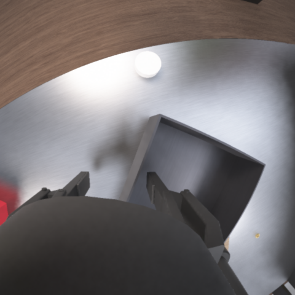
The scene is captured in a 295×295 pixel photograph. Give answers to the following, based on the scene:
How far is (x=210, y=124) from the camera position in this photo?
0.204m

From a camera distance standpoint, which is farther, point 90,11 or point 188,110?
point 90,11

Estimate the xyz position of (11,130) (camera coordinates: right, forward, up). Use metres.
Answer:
(-0.200, 0.170, 0.027)

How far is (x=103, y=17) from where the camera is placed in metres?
0.690

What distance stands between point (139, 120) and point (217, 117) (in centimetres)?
11.0

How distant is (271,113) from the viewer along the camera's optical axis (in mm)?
217

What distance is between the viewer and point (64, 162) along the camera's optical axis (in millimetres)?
188

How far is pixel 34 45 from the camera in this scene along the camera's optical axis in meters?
0.655

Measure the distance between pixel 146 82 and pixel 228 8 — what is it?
4.285 feet

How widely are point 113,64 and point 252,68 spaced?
22.3cm

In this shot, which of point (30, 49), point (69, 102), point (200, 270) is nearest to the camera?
point (200, 270)

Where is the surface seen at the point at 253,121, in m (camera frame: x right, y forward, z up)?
(0.172, 0.213, 0.041)

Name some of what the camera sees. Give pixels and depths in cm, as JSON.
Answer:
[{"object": "cap", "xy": [147, 64], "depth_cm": 17.0}, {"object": "bin", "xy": [194, 169], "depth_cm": 20.6}]

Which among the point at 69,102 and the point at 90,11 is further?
the point at 90,11

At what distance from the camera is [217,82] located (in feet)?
0.646

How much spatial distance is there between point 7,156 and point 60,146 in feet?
0.336

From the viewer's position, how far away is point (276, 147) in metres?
0.228

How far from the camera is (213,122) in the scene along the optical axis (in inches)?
8.04
